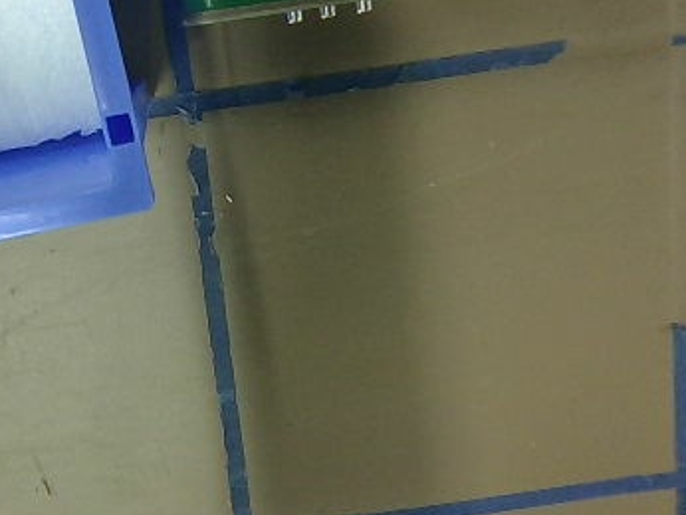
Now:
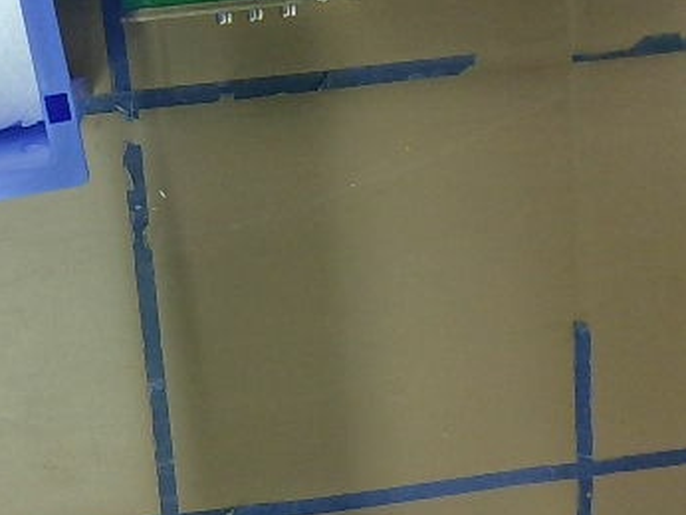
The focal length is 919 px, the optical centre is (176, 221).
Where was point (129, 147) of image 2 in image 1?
[194, 151]
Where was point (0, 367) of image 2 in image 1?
[66, 380]
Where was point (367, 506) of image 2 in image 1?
out of view
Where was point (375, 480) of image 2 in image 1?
[459, 491]
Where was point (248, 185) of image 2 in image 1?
[320, 187]
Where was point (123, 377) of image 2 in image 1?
[192, 388]
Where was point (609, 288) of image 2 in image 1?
out of view
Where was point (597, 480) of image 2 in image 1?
out of view
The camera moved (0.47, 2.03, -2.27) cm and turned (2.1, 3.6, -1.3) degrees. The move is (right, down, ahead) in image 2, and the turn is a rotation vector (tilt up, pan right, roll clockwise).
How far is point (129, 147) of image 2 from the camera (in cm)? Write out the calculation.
Same point in image 1: (194, 151)
Lens distortion: small
Without the rotation = (194, 151) rotated by (-2.1, -3.6, 1.3) degrees = (137, 185)
Shift in y = 185 - 147 = 38 px
Pixels from centre = 185 - 221 = -36 px
Depth = (focal length * move down - pixels from centre * move ahead) / shift = (919 * 2.03 - (-36) * (-2.27)) / 38 = (1865.57 - 81.72) / 38 = 1783.85 / 38 = 46.9 cm
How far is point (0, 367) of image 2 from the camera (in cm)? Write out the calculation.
Same point in image 1: (66, 380)
Lens distortion: small
Without the rotation = (66, 380) rotated by (-2.1, -3.6, 1.3) degrees = (2, 413)
Shift in y = 413 - 367 = 46 px
Pixels from centre = 413 - 221 = 192 px
Depth = (focal length * move down - pixels from centre * move ahead) / shift = (919 * 2.03 - 192 * (-2.27)) / 46 = (1865.57 - (-435.84)) / 46 = 2301.41 / 46 = 50.0 cm
